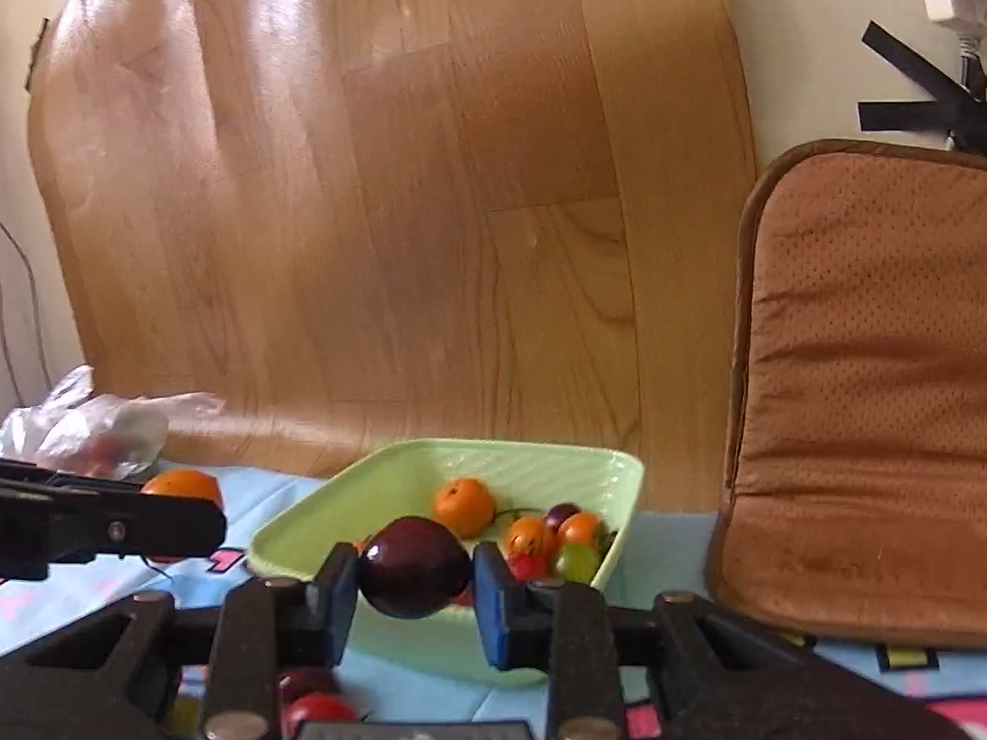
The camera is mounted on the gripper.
(1) If the red cherry tomato @ (317, 706) stays put, which way does the brown cushion @ (895, 474) go to reach it, right or left?
Solution: Left.
(2) Which side of the brown cushion @ (895, 474) is the dark purple fruit @ (415, 565) on in the image, left or right?
Solution: Left.
(3) If the gripper picked up the red cherry tomato @ (317, 706), would it bring it closer to the camera or farther from the camera to place it at the dark purple fruit @ (415, 565)?
Solution: Closer.
